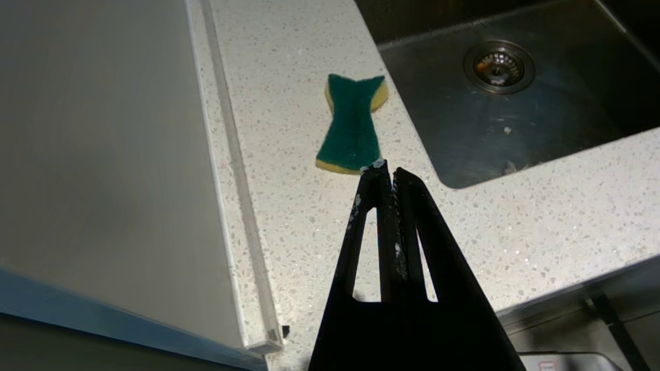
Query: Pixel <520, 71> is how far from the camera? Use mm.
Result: Its depth is about 647 millimetres.
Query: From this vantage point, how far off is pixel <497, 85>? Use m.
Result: I'd say 0.639 metres.
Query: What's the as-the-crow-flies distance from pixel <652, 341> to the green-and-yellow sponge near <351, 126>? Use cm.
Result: Approximately 85.6 centimetres.
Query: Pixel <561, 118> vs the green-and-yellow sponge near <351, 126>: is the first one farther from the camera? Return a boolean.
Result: true
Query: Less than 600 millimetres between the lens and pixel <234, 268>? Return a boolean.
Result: true
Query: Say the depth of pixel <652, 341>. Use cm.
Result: 77.8 centimetres or so.
